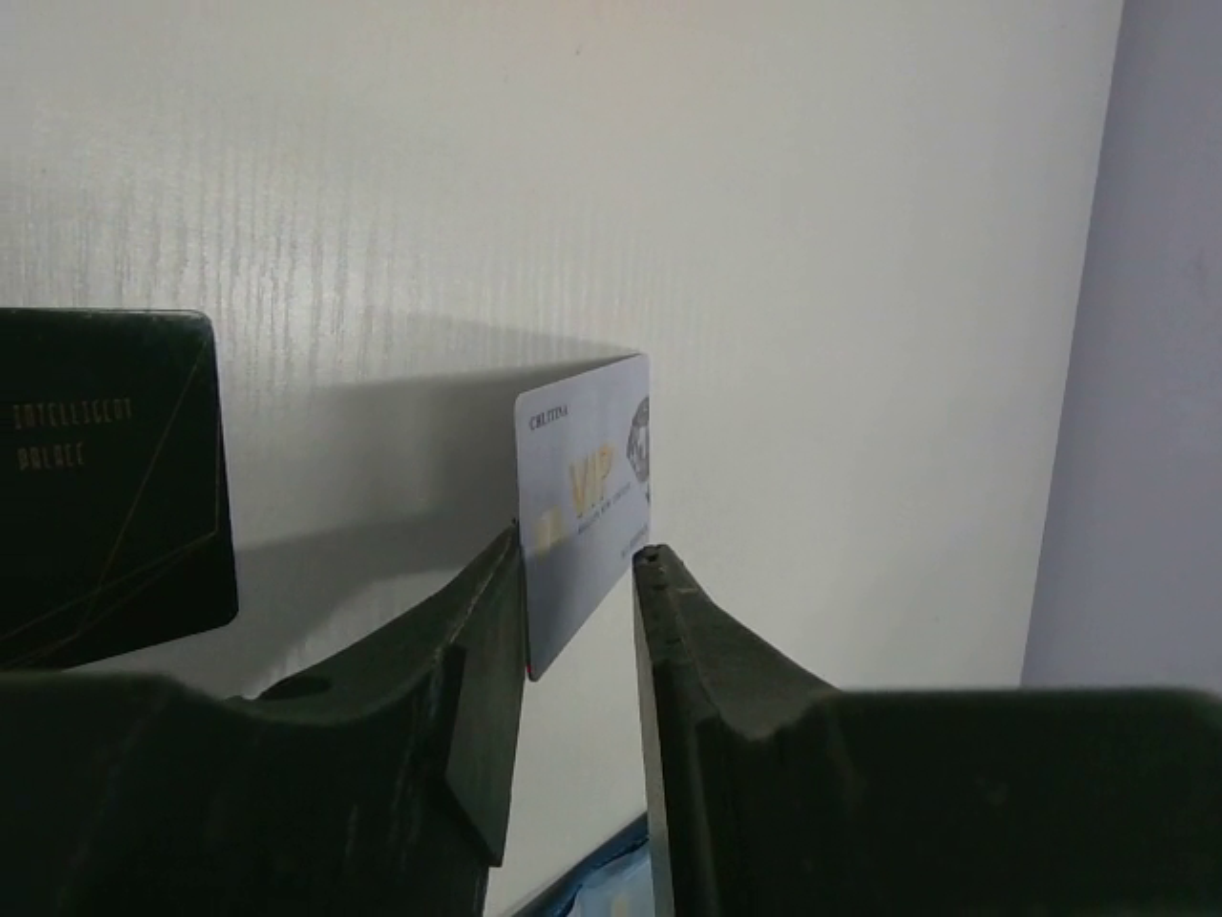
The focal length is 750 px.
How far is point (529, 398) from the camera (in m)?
0.143
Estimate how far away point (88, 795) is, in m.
0.031
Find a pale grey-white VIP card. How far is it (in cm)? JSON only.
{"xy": [583, 425], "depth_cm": 16.8}
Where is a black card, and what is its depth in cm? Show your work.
Location: (117, 543)
Edges: (118, 312), (118, 654)
Apparent span = 654 − 312 = 342 px
Actual span ≈ 5.3 cm
Depth = focal length × actual span ÷ apparent span = 750 × 5.3 ÷ 342 = 11.6 cm
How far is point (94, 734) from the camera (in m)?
0.031
